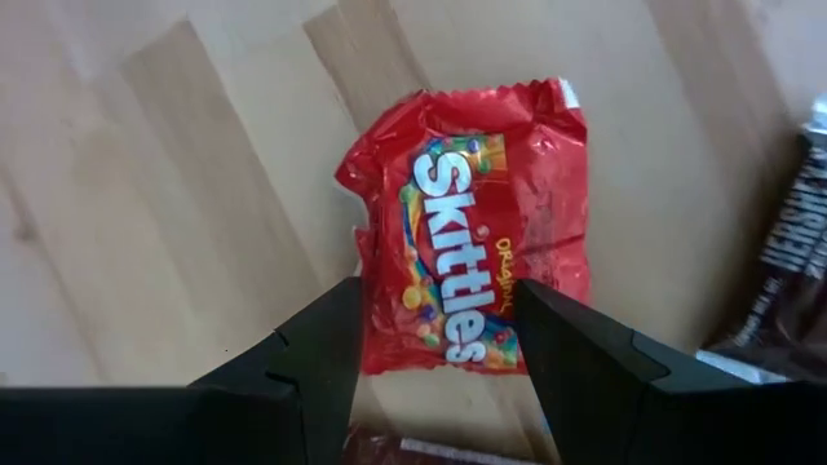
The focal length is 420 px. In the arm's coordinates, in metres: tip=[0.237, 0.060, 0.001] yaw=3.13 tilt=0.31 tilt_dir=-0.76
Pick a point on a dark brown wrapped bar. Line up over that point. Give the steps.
Dark brown wrapped bar: at (788, 258)
Spot straight below the gripper: (452, 301)
Error right in the image: about 0.078 m
Error up in the image: about 0.014 m
Image right, in the arm's axes = (cos(yaw), sin(yaw)) = (cos(3.13), sin(3.13)) = (-1.000, 0.012)
Image up, in the arm's axes = (-sin(yaw), cos(yaw)) = (-0.012, -1.000)
Move = error right * image right + error up * image up = 0.078 * (-1.000, 0.012) + 0.014 * (-0.012, -1.000) = (-0.078, -0.013) m
Target = tip + move = (0.237, 0.060) + (-0.078, -0.013) = (0.159, 0.047) m
Length of the move = sqrt((-0.078)^2 + (-0.013)^2) = 0.079 m
Already lined up (within 0.02 m)? 0.079 >= 0.02, so no
